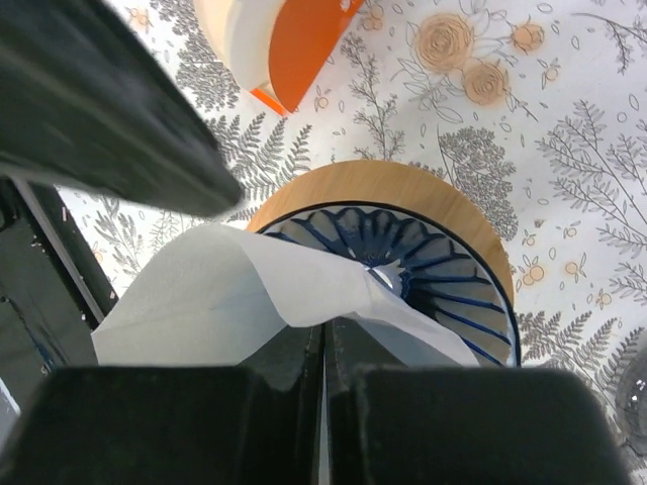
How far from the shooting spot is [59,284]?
0.363 m

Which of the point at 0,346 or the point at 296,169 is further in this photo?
the point at 0,346

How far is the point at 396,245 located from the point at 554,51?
0.211m

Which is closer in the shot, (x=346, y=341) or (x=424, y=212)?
(x=346, y=341)

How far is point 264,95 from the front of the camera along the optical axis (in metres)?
0.293

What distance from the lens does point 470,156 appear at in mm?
286

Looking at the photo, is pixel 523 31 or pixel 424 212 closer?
pixel 424 212

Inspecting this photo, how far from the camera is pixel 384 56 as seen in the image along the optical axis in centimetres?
28.3

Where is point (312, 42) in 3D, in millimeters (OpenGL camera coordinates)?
(-10, 134, -259)

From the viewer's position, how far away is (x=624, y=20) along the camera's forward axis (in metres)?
0.256

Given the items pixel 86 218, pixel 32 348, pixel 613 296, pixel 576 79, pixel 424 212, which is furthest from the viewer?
pixel 32 348

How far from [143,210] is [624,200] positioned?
0.370 meters

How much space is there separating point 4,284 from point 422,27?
0.427 m

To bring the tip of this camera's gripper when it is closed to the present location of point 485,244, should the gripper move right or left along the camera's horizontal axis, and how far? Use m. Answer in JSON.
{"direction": "right", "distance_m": 0.063}

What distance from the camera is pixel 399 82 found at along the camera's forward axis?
285 mm

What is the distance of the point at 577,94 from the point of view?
26.7cm

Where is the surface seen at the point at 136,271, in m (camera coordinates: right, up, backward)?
(-0.167, -0.022, -0.346)

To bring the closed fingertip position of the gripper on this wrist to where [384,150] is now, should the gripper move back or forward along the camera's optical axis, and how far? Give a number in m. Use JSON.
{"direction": "forward", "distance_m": 0.146}

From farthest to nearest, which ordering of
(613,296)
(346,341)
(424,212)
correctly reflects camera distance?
(613,296), (424,212), (346,341)

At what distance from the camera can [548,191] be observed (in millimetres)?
281

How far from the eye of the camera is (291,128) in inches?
11.94

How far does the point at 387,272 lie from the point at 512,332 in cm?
5.3

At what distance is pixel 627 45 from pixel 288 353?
0.310m

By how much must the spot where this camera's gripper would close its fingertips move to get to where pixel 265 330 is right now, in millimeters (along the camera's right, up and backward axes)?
(-18, -7, 25)

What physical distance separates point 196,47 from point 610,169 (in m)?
0.316

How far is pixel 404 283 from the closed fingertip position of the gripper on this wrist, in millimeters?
40

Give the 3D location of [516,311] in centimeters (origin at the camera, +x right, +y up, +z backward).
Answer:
(14.3, -4.9, -29.9)
